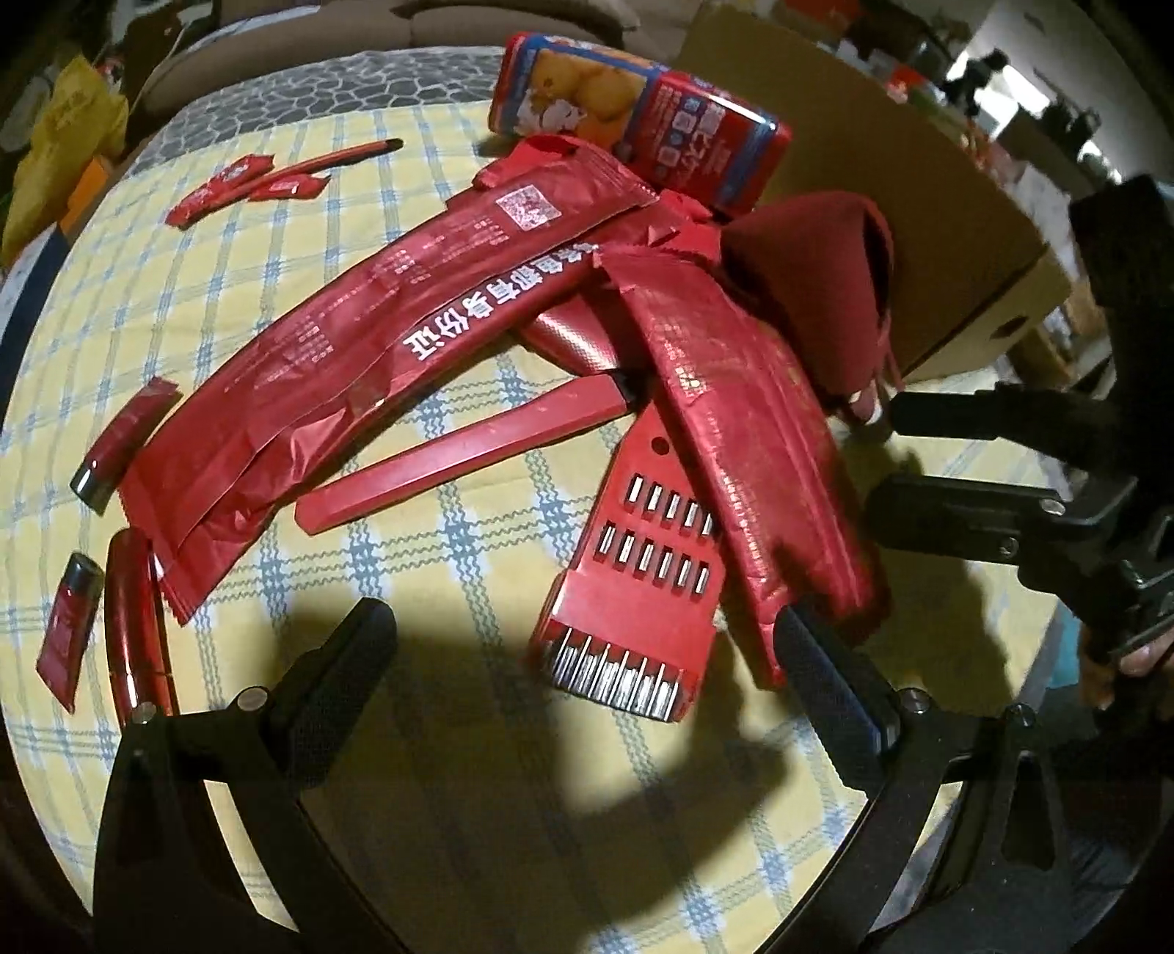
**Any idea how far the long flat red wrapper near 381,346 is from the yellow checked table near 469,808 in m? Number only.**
0.132

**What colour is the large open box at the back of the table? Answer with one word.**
Brown

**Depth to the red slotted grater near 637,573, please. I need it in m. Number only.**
0.121

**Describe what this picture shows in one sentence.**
Black gripper jaws reach over a table with a checked cloth, where a collection of mostly red items such as packets, small tubes and a slotted grater is spread out beside a cardboard box.

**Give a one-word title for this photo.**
Assortment

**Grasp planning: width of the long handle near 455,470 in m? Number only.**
0.013

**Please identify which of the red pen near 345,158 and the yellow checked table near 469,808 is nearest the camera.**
yellow checked table

